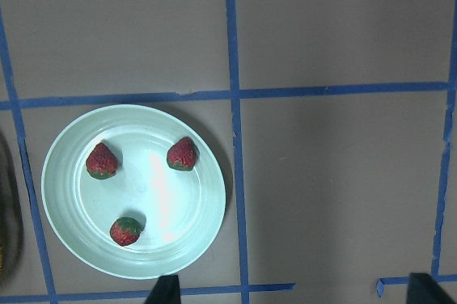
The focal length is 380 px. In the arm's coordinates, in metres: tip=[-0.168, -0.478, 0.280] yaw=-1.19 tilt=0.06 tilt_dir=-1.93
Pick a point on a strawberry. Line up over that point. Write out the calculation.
Strawberry: pixel (182, 155)
Where the gripper would land: (268, 166)
Error right in the picture ≈ -0.091 m
Error up in the picture ≈ 0.020 m
Picture right, in the arm's axes = (cos(yaw), sin(yaw)) = (cos(-1.19), sin(-1.19)) = (0.372, -0.928)
Picture up, in the arm's axes = (-sin(yaw), cos(yaw)) = (0.928, 0.372)
Move = error right · picture right + error up · picture up = -0.091 · (0.372, -0.928) + 0.020 · (0.928, 0.372) = (-0.015, 0.092) m
Target = tip + move = (-0.168, -0.478) + (-0.015, 0.092) = (-0.183, -0.386) m
Distance to move = √((-0.015)² + 0.092²) = 0.093 m
Lined up already (within 0.02 m)? 0.093 ≥ 0.02, so no
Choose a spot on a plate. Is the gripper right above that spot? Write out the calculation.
Plate: pixel (179, 205)
Where the gripper would land: (268, 166)
Error right in the picture ≈ -0.104 m
Error up in the picture ≈ -0.042 m
Picture right, in the arm's axes = (cos(yaw), sin(yaw)) = (cos(-1.19), sin(-1.19)) = (0.372, -0.928)
Picture up, in the arm's axes = (-sin(yaw), cos(yaw)) = (0.928, 0.372)
Move = error right · picture right + error up · picture up = -0.104 · (0.372, -0.928) + (-0.042) · (0.928, 0.372) = (-0.078, 0.081) m
Target = tip + move = (-0.168, -0.478) + (-0.078, 0.081) = (-0.246, -0.397) m
Distance to move = √((-0.078)² + 0.081²) = 0.112 m
Lined up (within 0.02 m)? 0.112 ≥ 0.02, so no
